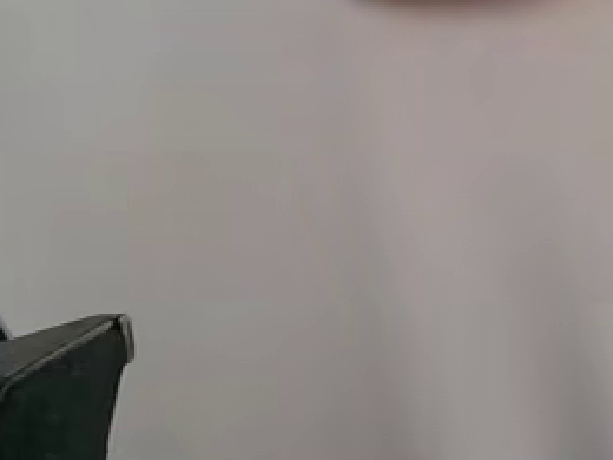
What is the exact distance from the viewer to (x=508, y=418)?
19.0 centimetres

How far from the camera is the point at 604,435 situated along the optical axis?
0.183m

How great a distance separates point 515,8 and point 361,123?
1.94 inches

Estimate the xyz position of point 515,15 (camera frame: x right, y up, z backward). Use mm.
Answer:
(52, 54, -230)

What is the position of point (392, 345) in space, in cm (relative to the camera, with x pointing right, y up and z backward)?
(1.9, -2.5, -20.3)

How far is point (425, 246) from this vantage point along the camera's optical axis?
0.210 meters

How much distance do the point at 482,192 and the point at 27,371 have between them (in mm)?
147

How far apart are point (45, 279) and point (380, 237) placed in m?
0.081

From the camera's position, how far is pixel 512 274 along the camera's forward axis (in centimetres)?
20.3

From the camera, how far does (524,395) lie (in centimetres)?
19.1

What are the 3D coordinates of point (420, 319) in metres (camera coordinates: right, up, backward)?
(0.025, -0.020, -0.204)

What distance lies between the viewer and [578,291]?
19.8 cm

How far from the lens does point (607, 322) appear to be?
19.4 cm

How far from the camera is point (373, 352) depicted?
0.666ft

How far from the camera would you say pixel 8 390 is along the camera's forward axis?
7.8 centimetres
